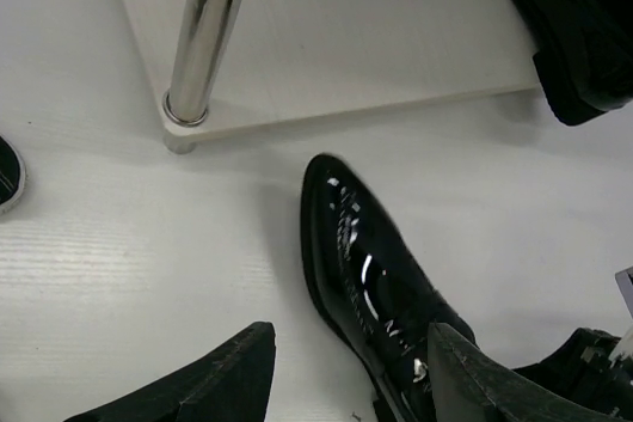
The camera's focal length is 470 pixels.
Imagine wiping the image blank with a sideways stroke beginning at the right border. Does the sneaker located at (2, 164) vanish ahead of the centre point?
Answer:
No
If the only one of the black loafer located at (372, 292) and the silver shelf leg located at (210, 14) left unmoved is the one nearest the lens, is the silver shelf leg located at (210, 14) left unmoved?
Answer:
Yes
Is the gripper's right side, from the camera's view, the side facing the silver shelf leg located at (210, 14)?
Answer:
No
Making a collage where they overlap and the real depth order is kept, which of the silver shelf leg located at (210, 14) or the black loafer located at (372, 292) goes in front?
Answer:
The silver shelf leg
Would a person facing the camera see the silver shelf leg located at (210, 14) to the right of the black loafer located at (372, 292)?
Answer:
Yes
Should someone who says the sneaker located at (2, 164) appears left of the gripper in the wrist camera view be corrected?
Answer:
No
